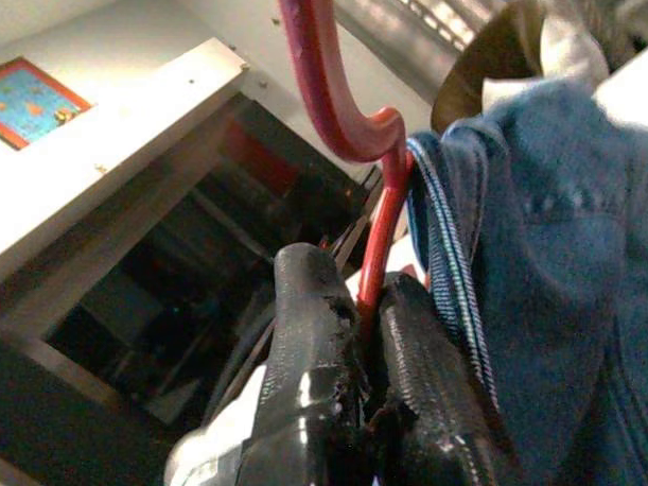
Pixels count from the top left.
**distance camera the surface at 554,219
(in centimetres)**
about 13.1 cm

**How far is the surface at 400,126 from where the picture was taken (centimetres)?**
about 9.0 cm

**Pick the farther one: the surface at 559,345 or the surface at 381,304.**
the surface at 559,345

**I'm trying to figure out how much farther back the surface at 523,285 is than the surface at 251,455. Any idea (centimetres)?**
about 5.1 cm

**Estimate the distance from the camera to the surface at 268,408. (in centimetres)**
about 6.2 cm

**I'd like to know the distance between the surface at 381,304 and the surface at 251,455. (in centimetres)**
about 3.5 cm

